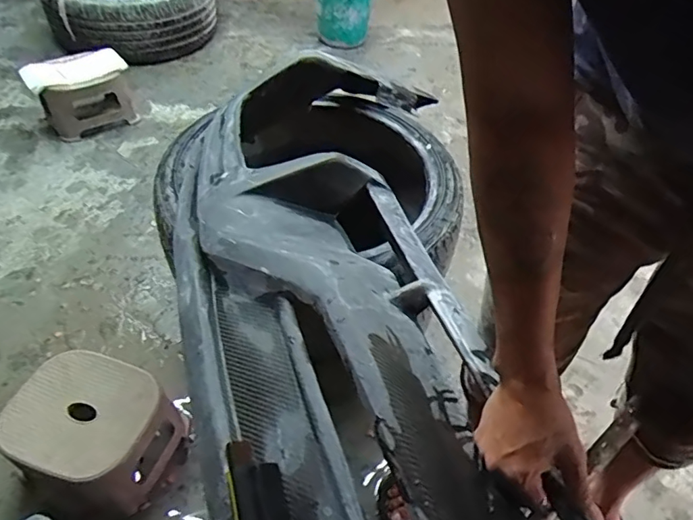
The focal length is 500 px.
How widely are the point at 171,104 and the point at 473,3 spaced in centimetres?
190.1

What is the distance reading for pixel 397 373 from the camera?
472mm

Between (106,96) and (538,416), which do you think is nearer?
(538,416)

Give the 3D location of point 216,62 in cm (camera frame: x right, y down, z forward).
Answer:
(-55.3, -83.9, 216.3)

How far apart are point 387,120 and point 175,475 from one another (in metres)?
0.868

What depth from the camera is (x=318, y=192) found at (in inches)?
29.17

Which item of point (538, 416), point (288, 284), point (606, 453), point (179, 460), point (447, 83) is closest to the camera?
point (538, 416)

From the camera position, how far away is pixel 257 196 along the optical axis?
699 mm

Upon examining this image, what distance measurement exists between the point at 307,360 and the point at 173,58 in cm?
209.7

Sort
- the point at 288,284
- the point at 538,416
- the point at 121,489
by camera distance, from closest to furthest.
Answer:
the point at 538,416, the point at 288,284, the point at 121,489

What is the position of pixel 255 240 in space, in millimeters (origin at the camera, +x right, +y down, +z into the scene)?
(-111, -23, 613)

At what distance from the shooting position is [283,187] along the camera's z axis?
71.5 centimetres

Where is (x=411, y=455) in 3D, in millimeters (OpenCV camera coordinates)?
(54, 164, 415)

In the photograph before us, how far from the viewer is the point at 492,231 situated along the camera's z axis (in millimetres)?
397

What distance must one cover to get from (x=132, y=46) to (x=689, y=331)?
2297mm

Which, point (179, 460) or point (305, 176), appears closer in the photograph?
point (305, 176)

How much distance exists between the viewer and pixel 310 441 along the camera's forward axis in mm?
456

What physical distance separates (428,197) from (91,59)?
5.411ft

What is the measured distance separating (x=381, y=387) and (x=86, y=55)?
205.4 cm

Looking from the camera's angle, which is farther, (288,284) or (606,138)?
(288,284)

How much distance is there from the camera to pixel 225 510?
43.2 cm

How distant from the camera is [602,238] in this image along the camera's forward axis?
1.652 feet

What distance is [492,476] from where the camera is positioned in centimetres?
44.2
